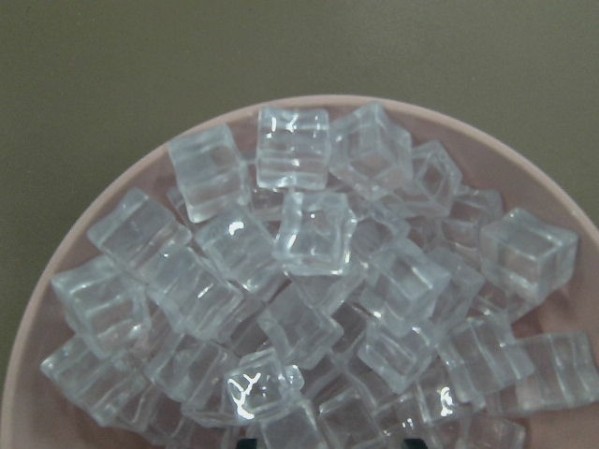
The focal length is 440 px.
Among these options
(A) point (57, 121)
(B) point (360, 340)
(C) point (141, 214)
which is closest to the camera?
(C) point (141, 214)

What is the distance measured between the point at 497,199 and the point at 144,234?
0.393ft

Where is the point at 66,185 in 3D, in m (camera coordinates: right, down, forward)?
(-0.132, -0.023, 0.246)

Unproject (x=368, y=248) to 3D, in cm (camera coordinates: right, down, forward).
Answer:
(2.4, 0.7, 15.2)

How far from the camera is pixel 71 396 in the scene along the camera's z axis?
0.14 metres

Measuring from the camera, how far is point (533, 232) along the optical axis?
142 mm

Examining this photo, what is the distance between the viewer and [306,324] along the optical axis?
0.16 metres

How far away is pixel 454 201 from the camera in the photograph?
0.15 meters

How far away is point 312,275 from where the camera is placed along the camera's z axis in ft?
0.50

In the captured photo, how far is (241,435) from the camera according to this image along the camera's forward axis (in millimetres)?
168

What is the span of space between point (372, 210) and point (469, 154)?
0.04 m

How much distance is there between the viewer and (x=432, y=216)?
15.5 cm

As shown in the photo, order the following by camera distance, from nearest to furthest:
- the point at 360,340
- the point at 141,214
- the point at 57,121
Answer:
the point at 141,214, the point at 360,340, the point at 57,121

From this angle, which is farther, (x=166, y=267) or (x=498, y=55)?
(x=498, y=55)

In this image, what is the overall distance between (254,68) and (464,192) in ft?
0.51

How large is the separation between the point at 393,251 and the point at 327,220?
0.03 metres

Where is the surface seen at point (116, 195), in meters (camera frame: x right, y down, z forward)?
(-0.058, -0.010, 0.139)

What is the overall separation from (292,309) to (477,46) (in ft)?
0.65

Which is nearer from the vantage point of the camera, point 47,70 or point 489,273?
point 489,273

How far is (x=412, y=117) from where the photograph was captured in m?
0.14

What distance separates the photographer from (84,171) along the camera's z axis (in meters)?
0.25

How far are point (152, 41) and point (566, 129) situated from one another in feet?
0.81

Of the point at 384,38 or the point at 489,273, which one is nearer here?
the point at 489,273
